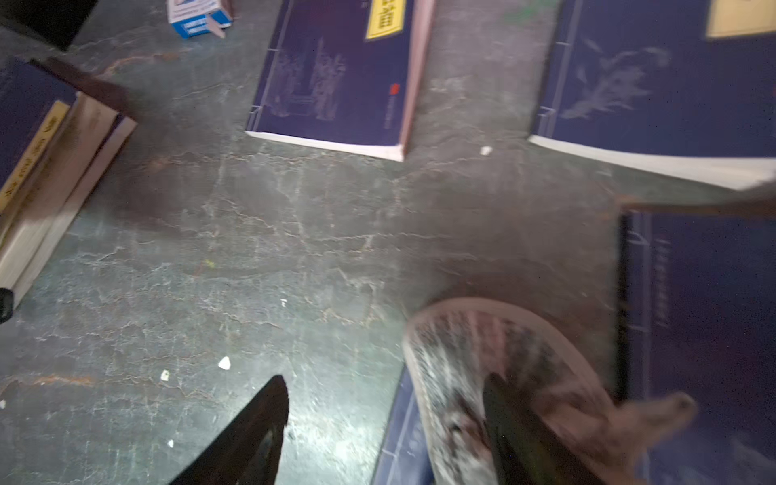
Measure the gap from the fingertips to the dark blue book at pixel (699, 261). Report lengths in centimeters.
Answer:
20.1 cm
